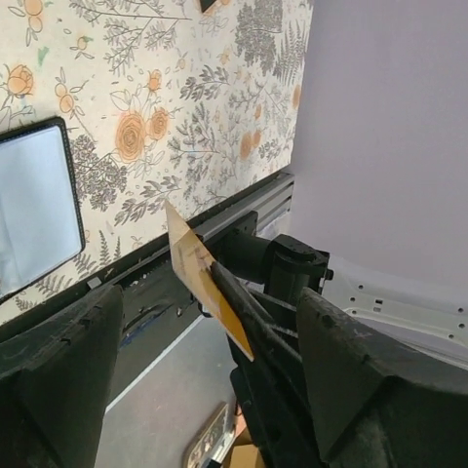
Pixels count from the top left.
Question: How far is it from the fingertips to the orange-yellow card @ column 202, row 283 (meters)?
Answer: 0.043 metres

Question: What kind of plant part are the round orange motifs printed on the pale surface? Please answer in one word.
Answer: Flowers

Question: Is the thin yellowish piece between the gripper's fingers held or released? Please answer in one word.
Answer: Held

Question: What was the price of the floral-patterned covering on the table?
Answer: The price of the floral-patterned covering cannot be determined from the photo.

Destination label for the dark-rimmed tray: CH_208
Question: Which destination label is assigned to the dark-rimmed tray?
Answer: The destination label assigned to the dark-rimmed tray is CH_208.

